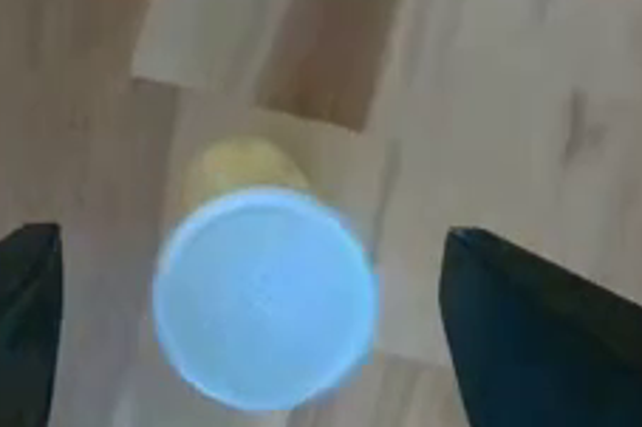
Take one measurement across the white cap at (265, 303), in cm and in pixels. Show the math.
Actual size ≈ 2.8 cm
Opposite edges: (265, 188), (265, 408)
Apparent size = 408 − 188 = 220 px
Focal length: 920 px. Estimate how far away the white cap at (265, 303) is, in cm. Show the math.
Depth = focal length × actual size ÷ apparent size = 920 × 2.8 ÷ 220 = 11.7 cm
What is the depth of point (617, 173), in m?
0.17
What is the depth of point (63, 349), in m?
0.18
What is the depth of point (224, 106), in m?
0.17
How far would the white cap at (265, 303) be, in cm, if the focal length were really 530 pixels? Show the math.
Depth = focal length × actual size ÷ apparent size = 530 × 2.8 ÷ 220 = 6.7 cm
